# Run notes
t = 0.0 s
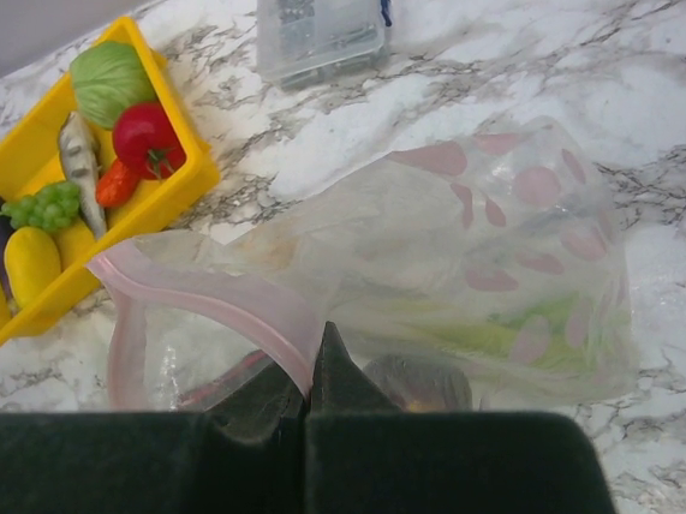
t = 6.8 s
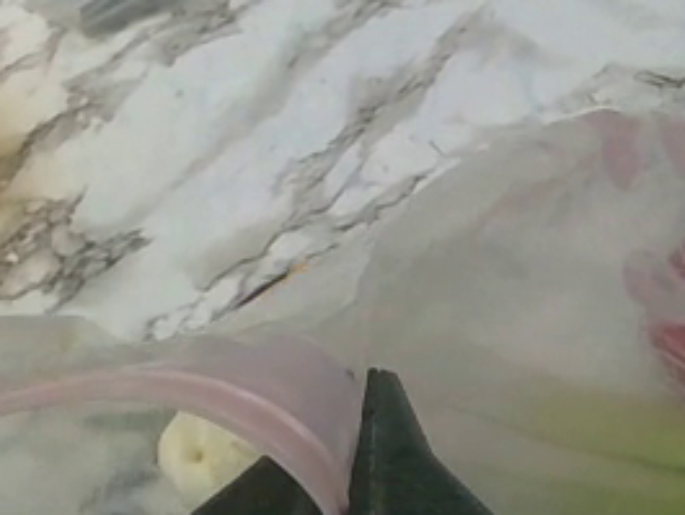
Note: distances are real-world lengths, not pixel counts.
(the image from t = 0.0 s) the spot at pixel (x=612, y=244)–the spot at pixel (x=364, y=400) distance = 13.5 in
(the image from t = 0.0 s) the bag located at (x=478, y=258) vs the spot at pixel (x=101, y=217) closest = the bag located at (x=478, y=258)
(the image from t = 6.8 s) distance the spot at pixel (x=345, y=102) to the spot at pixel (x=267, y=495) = 16.3 in
